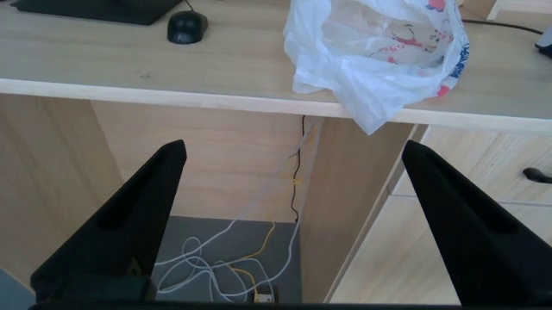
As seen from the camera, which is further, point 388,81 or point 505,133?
point 505,133

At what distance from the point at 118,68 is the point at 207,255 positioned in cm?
96.0

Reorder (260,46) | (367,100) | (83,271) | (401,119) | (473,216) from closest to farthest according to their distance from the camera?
(83,271), (473,216), (367,100), (401,119), (260,46)

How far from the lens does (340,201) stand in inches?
26.32

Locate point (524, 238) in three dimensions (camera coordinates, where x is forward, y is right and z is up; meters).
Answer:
(0.081, 0.071, -0.022)

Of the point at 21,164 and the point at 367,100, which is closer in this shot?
the point at 367,100

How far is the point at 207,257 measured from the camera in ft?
3.792

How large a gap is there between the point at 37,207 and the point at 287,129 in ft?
2.315

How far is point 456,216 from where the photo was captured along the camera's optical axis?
3.77 inches

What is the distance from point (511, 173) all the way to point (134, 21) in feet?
1.986

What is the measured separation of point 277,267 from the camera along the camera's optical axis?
3.741ft

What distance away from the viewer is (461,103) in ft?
1.121

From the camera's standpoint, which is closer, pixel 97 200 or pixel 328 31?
pixel 328 31

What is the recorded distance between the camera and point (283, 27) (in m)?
0.490

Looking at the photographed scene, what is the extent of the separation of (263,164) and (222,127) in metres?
0.205

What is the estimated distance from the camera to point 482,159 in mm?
378

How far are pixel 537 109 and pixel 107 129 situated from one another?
3.436 feet

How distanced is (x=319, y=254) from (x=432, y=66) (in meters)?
0.619

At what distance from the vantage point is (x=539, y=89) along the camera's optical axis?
0.390 m

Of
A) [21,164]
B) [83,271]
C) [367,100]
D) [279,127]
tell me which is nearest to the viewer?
[83,271]

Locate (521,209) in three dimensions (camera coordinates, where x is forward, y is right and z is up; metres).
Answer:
(0.454, 0.392, -0.078)

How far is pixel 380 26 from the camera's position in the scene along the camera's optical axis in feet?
1.661

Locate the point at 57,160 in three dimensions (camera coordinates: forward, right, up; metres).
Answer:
(0.760, -0.585, 0.001)
